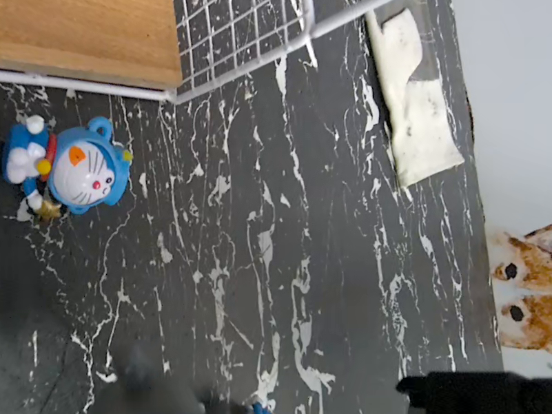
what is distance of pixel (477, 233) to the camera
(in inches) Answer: ~24.3 inches
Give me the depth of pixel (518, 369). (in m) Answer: ~0.672 meters
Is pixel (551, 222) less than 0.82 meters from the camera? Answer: yes
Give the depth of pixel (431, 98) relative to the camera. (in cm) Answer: ~52.3 centimeters
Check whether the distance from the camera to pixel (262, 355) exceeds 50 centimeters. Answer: no
